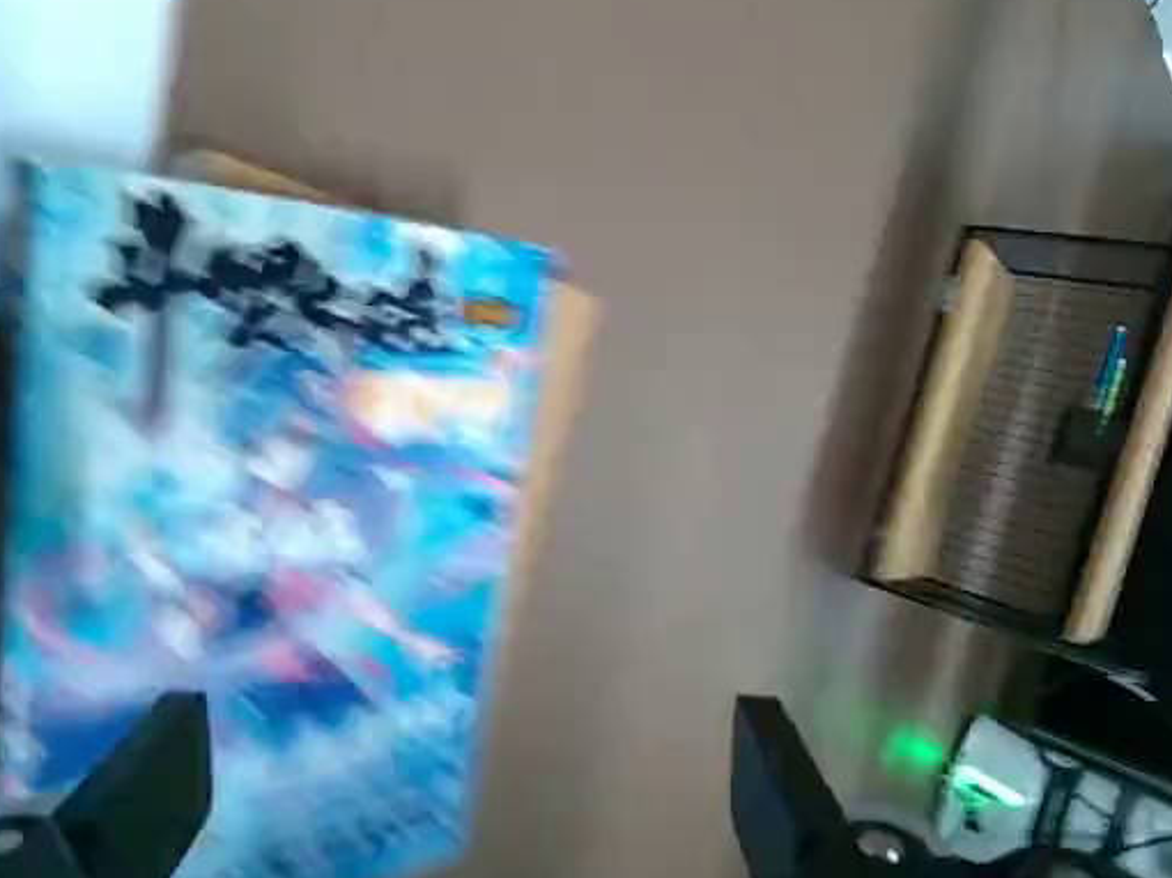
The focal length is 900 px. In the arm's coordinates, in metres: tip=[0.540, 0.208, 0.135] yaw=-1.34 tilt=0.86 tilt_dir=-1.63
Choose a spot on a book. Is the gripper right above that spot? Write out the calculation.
Book: pixel (270, 548)
Going straight down, the gripper lands at: (200, 537)
Offset right in the picture ≈ 0.018 m
Offset up in the picture ≈ -0.009 m
Picture right, in the arm's axes = (cos(yaw), sin(yaw)) = (cos(-1.34), sin(-1.34)) = (0.229, -0.973)
Picture up, in the arm's axes = (-sin(yaw), cos(yaw)) = (0.973, 0.229)
Move = offset right × picture right + offset up × picture up = 0.018 × (0.229, -0.973) + (-0.009) × (0.973, 0.229) = (-0.005, -0.020) m
Target = tip + move = (0.540, 0.208) + (-0.005, -0.020) = (0.535, 0.188) m
Length of the move = √((-0.005)² + (-0.020)²) = 0.021 m
Lined up (within 0.02 m)? 0.021 ≥ 0.02, so no
